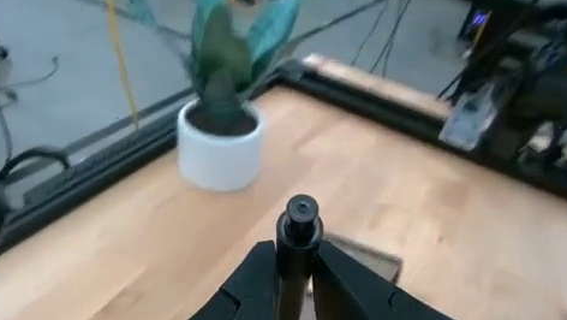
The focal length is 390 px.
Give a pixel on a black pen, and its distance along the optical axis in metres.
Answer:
(297,236), 0.094 metres

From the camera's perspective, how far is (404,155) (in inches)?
22.57

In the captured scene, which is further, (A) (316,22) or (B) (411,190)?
(A) (316,22)

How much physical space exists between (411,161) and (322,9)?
13.449 feet

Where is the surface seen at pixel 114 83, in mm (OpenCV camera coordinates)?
(-1061, -479, 2402)

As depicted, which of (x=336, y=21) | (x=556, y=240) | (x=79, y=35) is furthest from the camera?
(x=336, y=21)

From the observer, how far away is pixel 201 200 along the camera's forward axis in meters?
0.43

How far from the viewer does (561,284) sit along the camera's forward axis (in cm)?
41.7

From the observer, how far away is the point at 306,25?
377.1 cm

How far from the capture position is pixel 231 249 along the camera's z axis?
14.99 inches

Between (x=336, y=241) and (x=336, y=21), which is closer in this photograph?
(x=336, y=241)

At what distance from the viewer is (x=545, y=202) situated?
0.53 m

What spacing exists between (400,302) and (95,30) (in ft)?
11.37

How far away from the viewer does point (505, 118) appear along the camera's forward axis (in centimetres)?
55.8

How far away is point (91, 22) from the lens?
3138mm

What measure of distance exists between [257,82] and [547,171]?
43.2 centimetres

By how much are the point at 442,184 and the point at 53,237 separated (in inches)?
18.39

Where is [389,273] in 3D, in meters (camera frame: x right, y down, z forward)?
(0.091, 0.098, 0.336)
